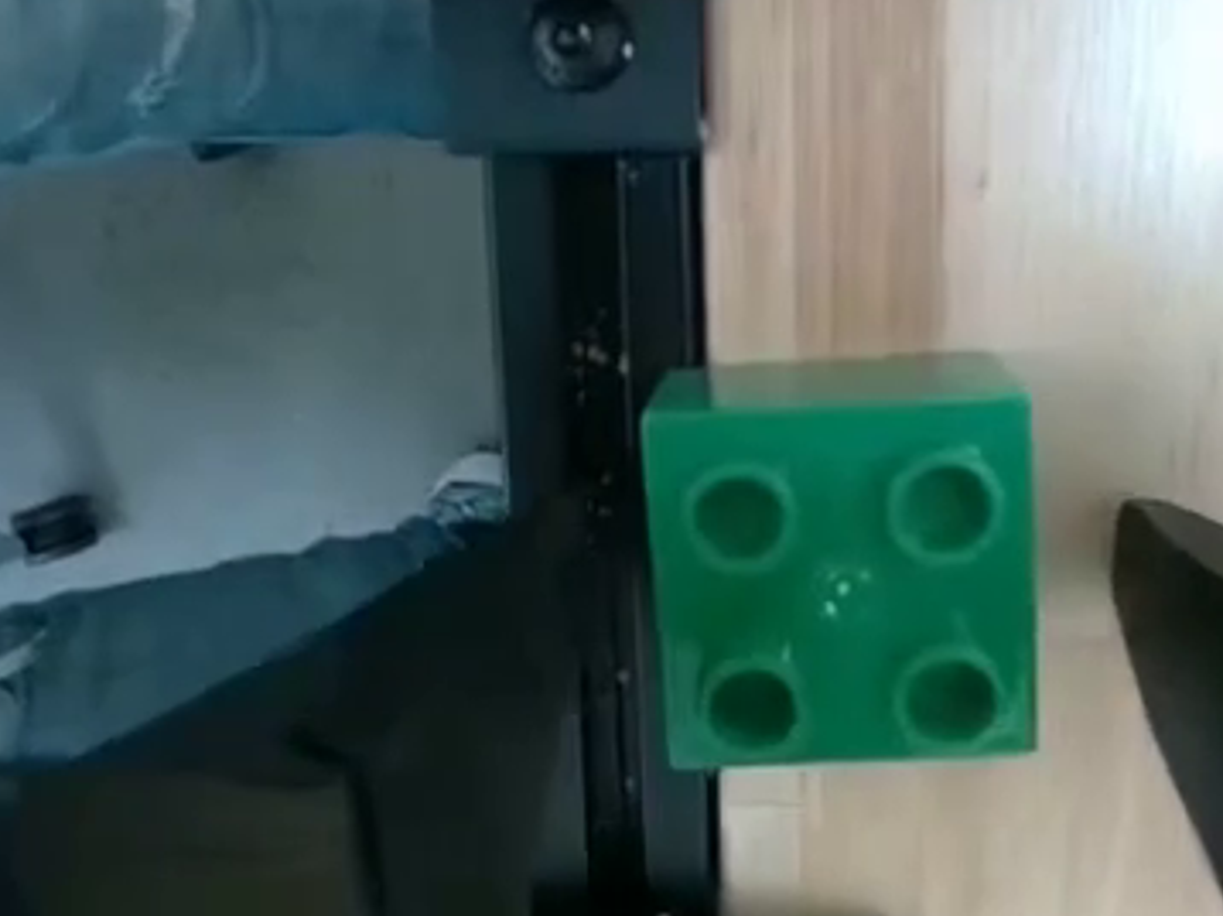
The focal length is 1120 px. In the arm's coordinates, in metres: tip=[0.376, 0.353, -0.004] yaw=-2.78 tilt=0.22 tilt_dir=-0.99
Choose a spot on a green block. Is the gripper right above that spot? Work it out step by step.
Green block: at (838, 469)
Going straight down, the gripper lands at: (859, 541)
Gap right in the image ≈ -0.002 m
Gap up in the image ≈ 0.011 m
Image right, in the arm's axes = (cos(yaw), sin(yaw)) = (cos(-2.78), sin(-2.78)) = (-0.935, -0.354)
Image up, in the arm's axes = (-sin(yaw), cos(yaw)) = (0.354, -0.935)
Move = gap right · image right + gap up · image up = -0.002 · (-0.935, -0.354) + 0.011 · (0.354, -0.935) = (0.006, -0.010) m
New position = tip + move = (0.376, 0.353) + (0.006, -0.010) = (0.382, 0.343) m
Distance to move = √(0.006² + (-0.010)²) = 0.012 m
Lined up (within 0.02 m)? 0.012 < 0.02, so yes
